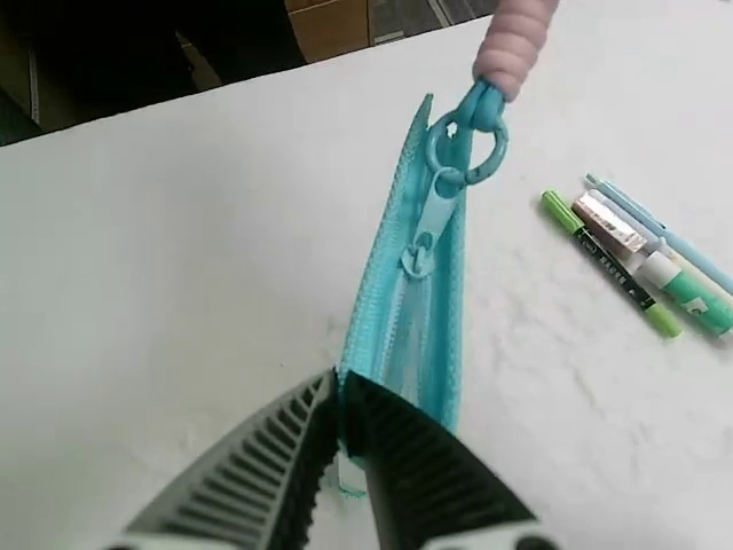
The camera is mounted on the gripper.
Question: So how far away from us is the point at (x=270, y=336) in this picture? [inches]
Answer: Maybe 14.8 in.

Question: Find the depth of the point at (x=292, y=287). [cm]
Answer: I'd say 38.8 cm.

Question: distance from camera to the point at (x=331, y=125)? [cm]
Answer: About 44.2 cm from the camera.

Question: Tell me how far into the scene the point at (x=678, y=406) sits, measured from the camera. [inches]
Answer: The depth is 12.8 in.

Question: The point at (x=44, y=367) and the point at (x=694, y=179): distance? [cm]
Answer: It's about 50.2 cm.

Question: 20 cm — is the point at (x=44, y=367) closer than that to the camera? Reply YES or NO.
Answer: NO

